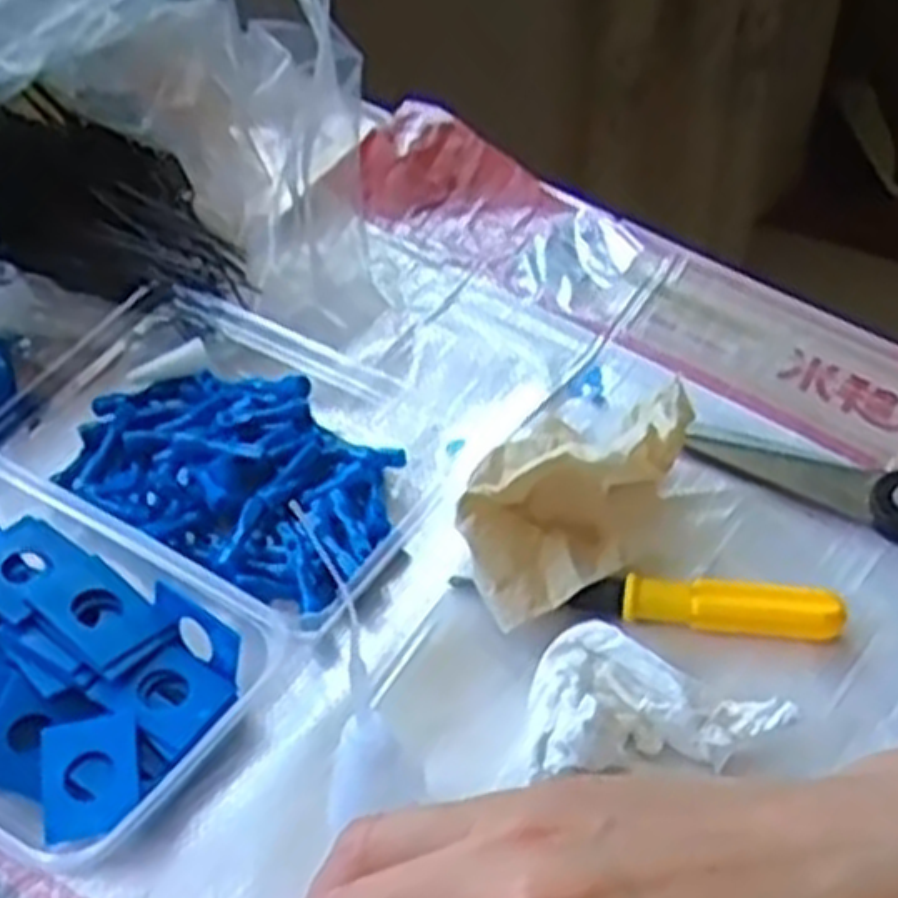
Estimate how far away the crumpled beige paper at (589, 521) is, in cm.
46.2
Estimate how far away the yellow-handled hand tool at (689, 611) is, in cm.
45.3
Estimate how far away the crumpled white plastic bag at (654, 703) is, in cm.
42.6
